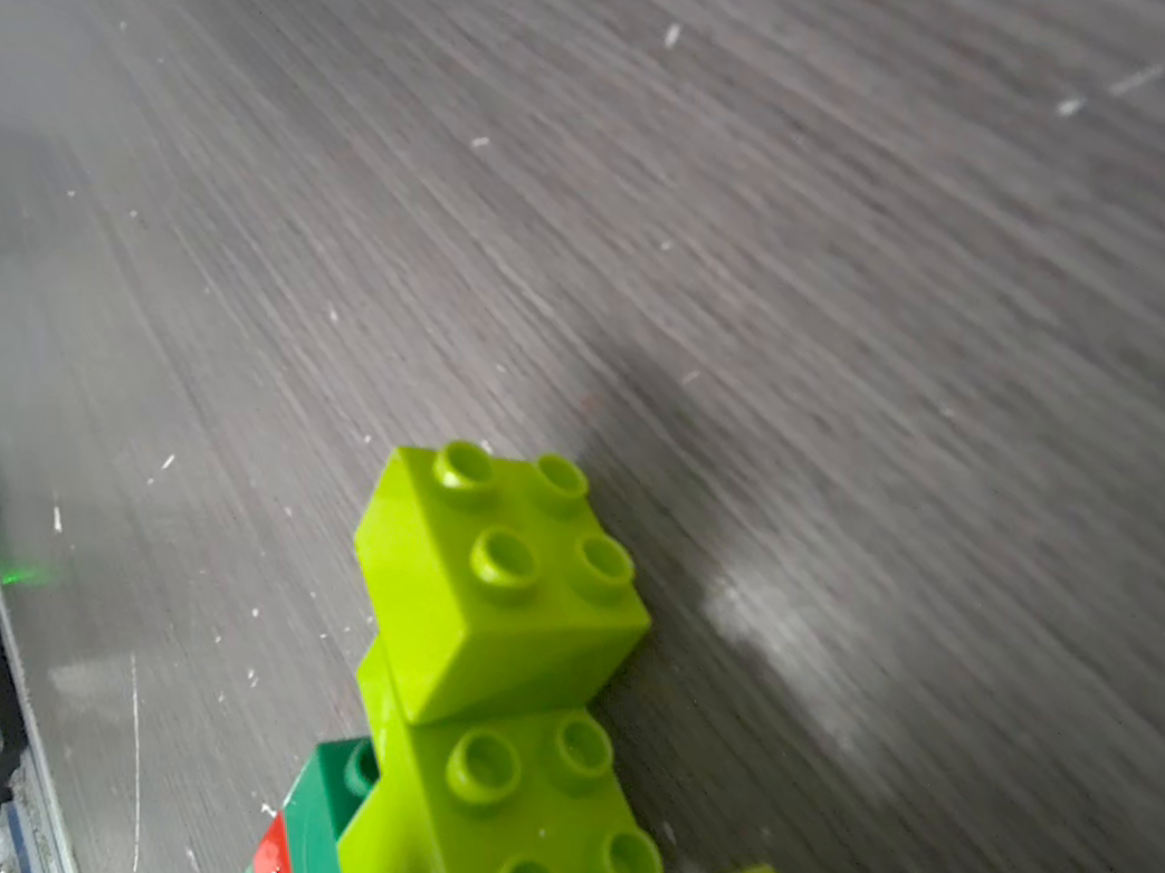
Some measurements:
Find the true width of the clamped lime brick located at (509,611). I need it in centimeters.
3.5 cm

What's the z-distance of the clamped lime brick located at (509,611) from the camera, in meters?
0.095 m

